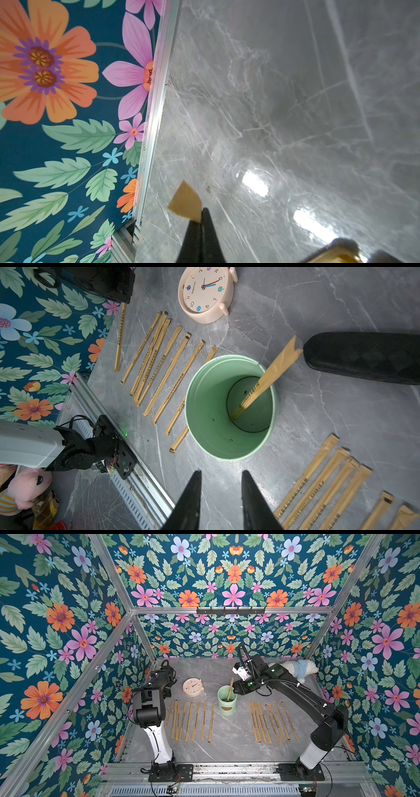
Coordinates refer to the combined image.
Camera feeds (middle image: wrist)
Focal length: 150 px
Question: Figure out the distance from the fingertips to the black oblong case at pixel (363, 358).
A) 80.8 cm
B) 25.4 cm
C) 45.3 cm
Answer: B

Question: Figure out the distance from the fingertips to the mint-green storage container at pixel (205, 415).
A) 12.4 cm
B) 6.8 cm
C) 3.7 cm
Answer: A

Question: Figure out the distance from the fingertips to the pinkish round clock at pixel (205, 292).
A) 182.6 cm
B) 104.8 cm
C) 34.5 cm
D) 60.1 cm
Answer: C

